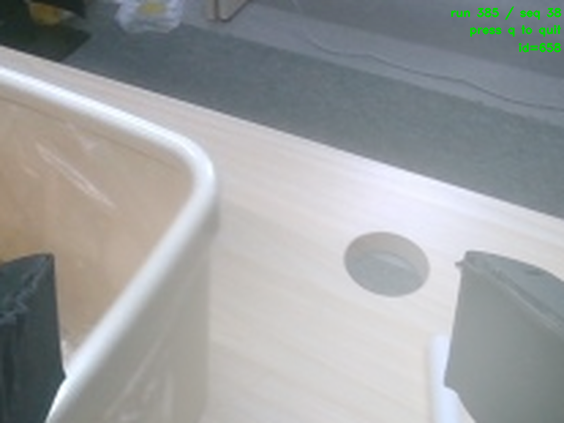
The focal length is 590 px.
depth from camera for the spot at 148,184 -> Approx. 0.22m.
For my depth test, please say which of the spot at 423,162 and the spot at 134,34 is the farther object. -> The spot at 134,34.
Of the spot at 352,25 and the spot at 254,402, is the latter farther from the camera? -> No.
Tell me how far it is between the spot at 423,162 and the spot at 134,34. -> Approx. 0.90m.
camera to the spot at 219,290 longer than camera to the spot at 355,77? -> No.
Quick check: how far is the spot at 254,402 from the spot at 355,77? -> Approx. 1.40m.
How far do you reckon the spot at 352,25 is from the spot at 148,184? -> Approx. 1.66m.
